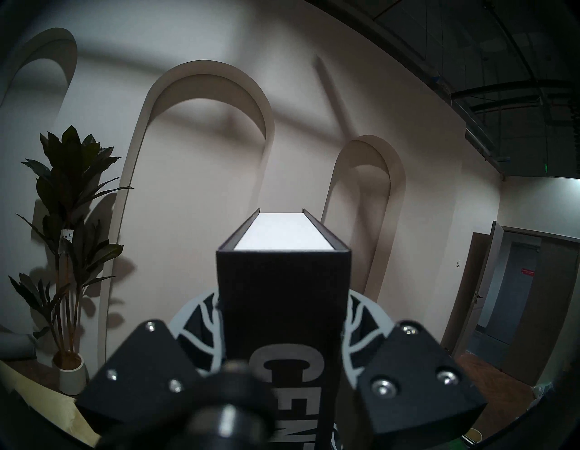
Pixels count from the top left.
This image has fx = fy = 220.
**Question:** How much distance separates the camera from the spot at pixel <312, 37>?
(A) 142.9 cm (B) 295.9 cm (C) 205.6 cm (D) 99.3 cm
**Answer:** (A)

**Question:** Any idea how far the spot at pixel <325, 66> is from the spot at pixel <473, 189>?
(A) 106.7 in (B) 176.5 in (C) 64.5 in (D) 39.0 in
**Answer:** (A)

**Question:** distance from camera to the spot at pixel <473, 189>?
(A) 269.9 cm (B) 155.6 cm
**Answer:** (A)

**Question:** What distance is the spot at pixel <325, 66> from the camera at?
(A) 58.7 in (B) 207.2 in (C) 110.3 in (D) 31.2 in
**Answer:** (A)

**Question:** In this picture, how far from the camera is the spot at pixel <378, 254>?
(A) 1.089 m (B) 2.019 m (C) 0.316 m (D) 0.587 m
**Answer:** (B)

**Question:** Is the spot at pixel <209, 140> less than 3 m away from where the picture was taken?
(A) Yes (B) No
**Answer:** (A)

